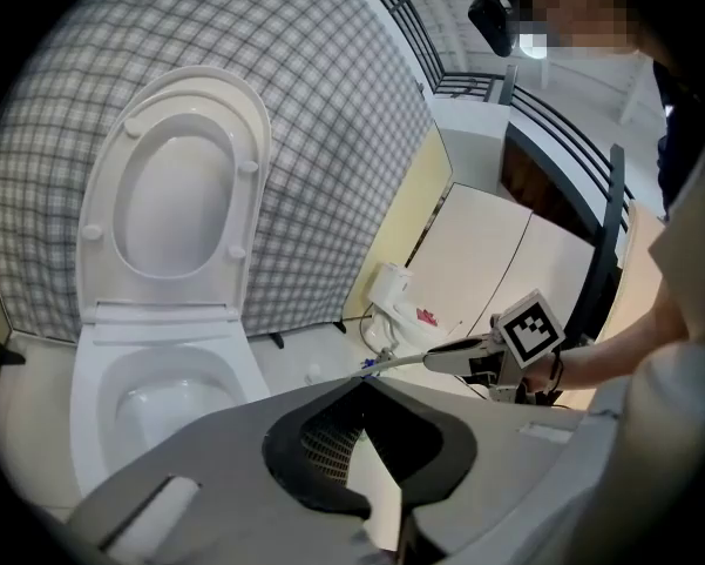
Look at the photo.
1. What is the distance between the camera and the point at x=425, y=257?
1.76 meters
2. What is the distance between the camera and the point at x=413, y=257?
1.84 meters
3. What is the distance between the camera and the point at x=441, y=167?
1.32 meters
